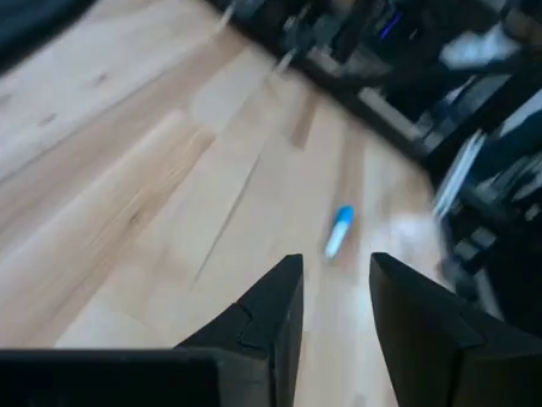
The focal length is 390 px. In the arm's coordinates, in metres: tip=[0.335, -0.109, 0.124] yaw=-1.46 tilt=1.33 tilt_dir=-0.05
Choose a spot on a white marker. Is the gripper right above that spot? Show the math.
White marker: at (345, 214)
Spot straight below the gripper: below the picture
Offset right in the picture ≈ 0.121 m
Offset up in the picture ≈ 0.243 m
Picture right, in the arm's axes = (cos(yaw), sin(yaw)) = (cos(-1.46), sin(-1.46)) = (0.111, -0.994)
Picture up, in the arm's axes = (-sin(yaw), cos(yaw)) = (0.994, 0.111)
Move = offset right · picture right + offset up · picture up = 0.121 · (0.111, -0.994) + 0.243 · (0.994, 0.111) = (0.255, -0.093) m
Goal = tip + move = (0.335, -0.109) + (0.255, -0.093) = (0.590, -0.202) m
Distance to move = √(0.255² + (-0.093)²) = 0.271 m
Lined up (within 0.02 m)? 0.271 ≥ 0.02, so no
